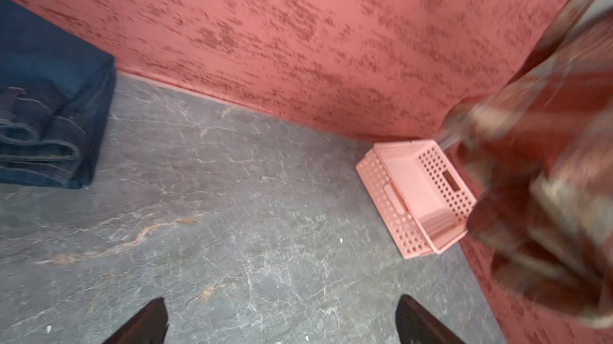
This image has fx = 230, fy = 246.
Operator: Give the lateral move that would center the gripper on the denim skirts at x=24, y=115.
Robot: 245mm left
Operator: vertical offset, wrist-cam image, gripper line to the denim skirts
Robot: 37mm up
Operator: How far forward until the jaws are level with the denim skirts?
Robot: 166mm
